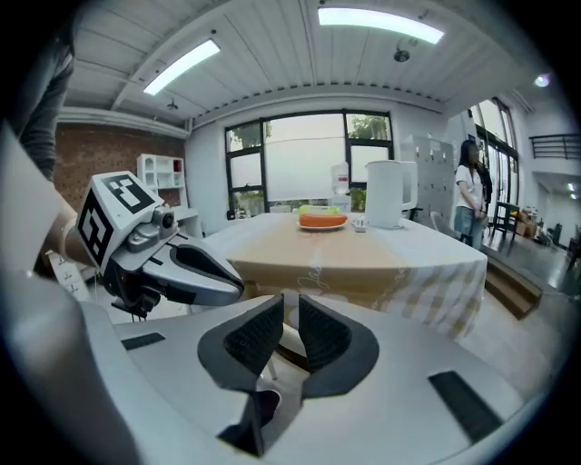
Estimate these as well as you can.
depth order the surface at (198,179) vs the surface at (330,291) - farther	surface at (198,179)
the surface at (191,291) camera distance (centimetres)	11
the surface at (197,185) depth (centimetres)	281
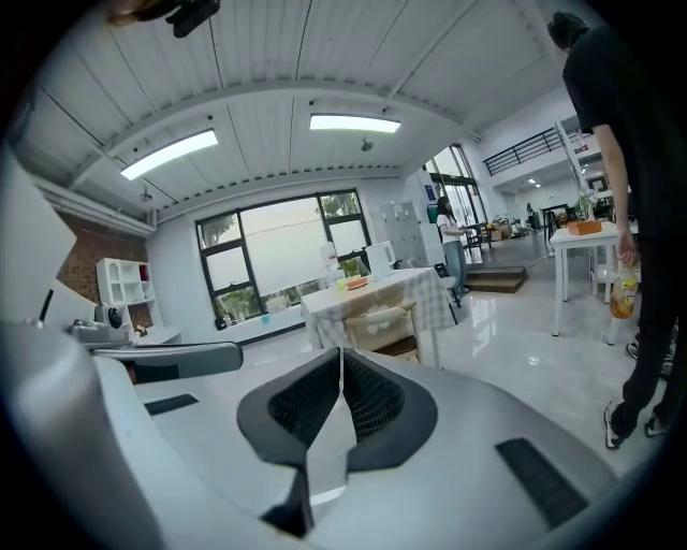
depth order the surface at (311,277) vs the surface at (436,363) - farther	surface at (311,277)
the surface at (287,221) camera distance (centimetres)	315
the surface at (286,186) depth (centimetres)	289
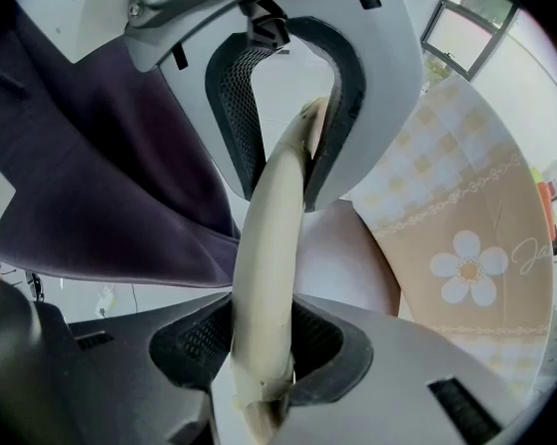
depth order the surface at (283,146) vs the surface at (266,260) - farther	surface at (283,146)
the surface at (254,280) camera distance (centimetres)	8
the surface at (284,264) depth (centimetres)	8
